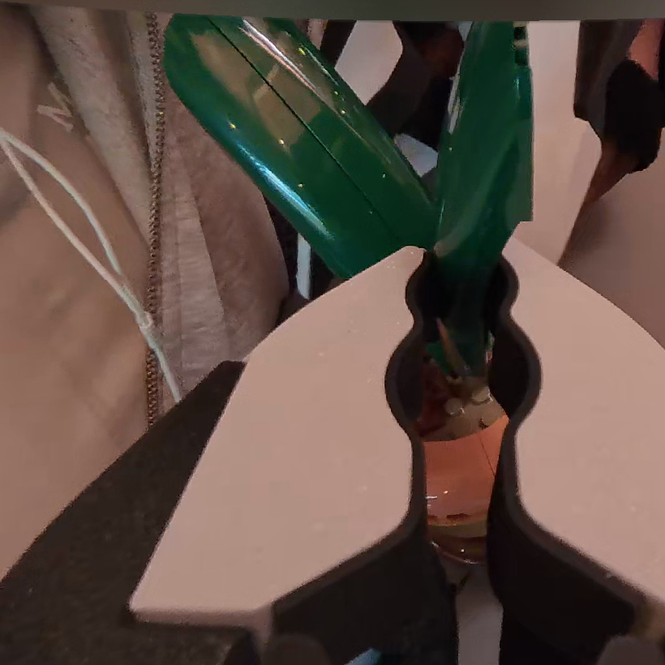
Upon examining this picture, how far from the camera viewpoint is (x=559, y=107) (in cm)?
15.0

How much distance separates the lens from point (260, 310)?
317mm

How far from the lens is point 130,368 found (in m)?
0.285

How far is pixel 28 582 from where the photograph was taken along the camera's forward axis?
0.243ft

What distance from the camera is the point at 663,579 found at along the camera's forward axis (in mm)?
61

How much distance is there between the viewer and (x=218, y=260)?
29.7 centimetres

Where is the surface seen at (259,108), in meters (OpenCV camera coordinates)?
(-0.014, -0.050, 0.149)

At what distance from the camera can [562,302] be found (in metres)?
0.101

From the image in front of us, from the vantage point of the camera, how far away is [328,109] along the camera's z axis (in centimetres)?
14.8

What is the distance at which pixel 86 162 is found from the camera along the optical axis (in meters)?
0.278
